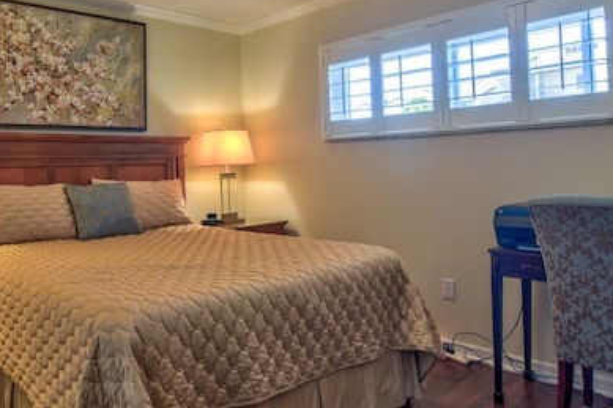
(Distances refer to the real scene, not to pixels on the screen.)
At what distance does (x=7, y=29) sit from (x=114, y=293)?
7.45 feet

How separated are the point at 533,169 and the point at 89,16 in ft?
9.78

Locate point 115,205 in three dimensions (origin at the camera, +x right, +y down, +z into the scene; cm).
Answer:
(-114, 1, 302)

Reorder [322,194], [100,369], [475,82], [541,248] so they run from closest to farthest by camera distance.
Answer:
[100,369] → [541,248] → [475,82] → [322,194]

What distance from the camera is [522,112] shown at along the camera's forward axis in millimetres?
2859

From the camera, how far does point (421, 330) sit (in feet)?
7.97

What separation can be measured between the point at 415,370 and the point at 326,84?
2096 mm

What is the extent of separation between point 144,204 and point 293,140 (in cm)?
132

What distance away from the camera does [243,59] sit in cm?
443

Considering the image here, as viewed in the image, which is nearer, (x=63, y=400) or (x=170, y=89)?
(x=63, y=400)

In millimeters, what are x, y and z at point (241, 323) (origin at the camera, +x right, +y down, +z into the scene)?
(-222, 398, 1787)

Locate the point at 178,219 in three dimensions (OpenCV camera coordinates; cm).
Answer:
(-85, 10, 342)

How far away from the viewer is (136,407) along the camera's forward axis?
4.79 feet

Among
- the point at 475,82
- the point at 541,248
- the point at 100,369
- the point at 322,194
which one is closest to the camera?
the point at 100,369

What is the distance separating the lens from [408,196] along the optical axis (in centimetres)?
339

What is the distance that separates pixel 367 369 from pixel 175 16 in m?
3.00

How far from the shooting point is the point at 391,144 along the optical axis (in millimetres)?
3446

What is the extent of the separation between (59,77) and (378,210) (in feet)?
7.59

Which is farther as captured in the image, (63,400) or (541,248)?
(541,248)

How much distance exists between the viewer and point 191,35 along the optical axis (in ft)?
13.4

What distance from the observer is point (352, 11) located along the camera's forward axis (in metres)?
3.59

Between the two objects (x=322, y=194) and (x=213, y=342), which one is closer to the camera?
(x=213, y=342)

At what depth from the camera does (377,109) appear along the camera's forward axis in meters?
3.49
